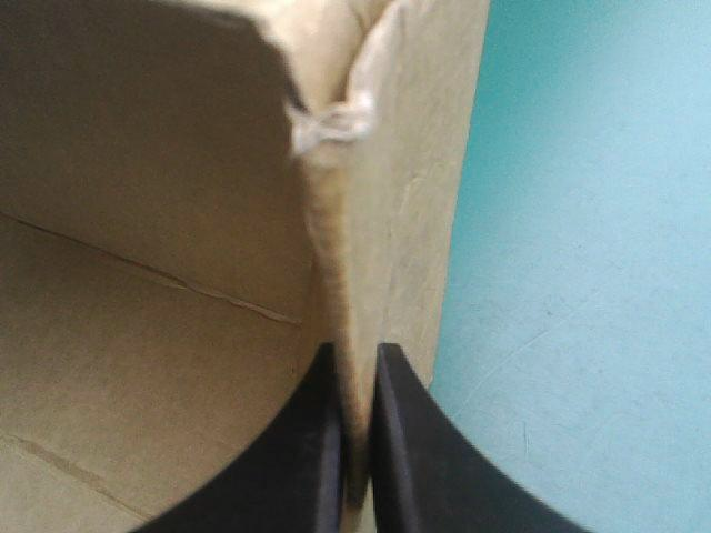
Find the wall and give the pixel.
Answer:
[401,167]

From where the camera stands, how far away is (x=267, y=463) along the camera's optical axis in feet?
0.243

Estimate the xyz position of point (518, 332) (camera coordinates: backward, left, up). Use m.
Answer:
(-0.247, -0.074, -0.041)

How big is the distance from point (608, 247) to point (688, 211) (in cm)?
4.2

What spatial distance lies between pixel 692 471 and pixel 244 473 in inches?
8.16

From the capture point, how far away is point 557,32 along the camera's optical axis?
33.7 cm

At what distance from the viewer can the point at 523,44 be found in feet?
1.103

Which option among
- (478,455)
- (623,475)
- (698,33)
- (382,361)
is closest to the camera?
(478,455)

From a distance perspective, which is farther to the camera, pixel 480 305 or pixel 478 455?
pixel 480 305

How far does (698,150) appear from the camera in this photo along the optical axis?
280 mm

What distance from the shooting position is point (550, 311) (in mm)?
250

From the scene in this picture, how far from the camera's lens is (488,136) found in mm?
305

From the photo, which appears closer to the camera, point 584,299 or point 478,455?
point 478,455

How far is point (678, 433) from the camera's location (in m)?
0.218

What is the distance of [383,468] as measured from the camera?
0.284ft

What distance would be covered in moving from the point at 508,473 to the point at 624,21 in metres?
0.272

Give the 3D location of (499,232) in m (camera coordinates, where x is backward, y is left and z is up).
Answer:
(-0.273, -0.072, 0.004)

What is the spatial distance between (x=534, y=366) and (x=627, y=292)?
0.184 ft
